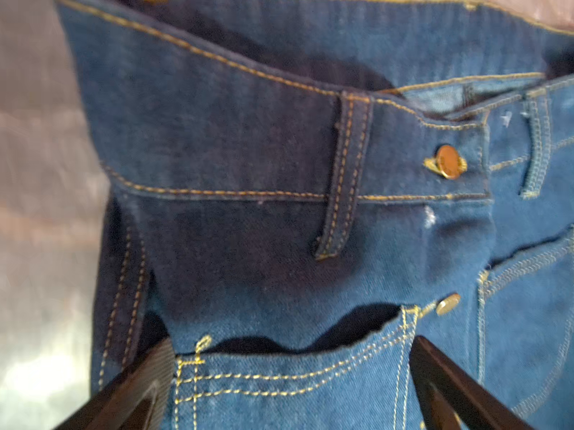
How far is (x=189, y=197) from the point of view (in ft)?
0.299

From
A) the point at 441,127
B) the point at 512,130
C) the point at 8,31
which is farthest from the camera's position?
the point at 512,130

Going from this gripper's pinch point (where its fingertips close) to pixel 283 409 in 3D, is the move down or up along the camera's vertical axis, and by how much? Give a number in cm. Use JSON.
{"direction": "down", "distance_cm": 2.8}

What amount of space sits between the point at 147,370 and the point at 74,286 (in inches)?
1.52

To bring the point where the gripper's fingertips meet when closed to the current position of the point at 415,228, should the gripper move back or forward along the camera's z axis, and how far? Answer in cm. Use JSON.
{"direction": "forward", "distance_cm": 2.6}

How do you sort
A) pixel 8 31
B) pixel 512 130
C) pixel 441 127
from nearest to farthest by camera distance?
pixel 8 31, pixel 441 127, pixel 512 130

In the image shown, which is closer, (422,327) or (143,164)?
(143,164)

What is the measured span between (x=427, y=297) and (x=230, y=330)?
10.5 cm

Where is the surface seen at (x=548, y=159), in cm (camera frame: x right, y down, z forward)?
(17.8, -3.5, 16.0)

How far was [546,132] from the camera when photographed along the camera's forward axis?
0.154 meters

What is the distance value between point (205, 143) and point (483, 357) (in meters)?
0.218

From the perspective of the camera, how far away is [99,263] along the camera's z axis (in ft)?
0.286

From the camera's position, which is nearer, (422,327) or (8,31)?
(8,31)

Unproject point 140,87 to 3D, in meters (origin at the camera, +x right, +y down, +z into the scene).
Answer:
(-0.047, -0.038, 0.079)

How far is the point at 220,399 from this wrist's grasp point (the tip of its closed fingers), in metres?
0.031

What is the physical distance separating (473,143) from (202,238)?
0.148 metres

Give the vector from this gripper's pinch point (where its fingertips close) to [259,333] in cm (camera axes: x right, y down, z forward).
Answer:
(-1.2, -0.6, 0.3)

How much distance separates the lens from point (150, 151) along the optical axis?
8.3cm

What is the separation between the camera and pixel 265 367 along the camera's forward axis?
99mm

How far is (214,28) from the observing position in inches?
3.51

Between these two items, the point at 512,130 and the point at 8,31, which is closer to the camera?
the point at 8,31

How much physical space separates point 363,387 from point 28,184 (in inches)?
6.18

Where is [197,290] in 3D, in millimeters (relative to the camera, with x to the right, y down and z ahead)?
(-32, 26, 89)

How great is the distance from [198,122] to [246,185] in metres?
0.027

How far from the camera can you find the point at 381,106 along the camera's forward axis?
0.345ft

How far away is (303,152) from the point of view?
0.100m

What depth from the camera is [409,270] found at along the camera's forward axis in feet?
0.396
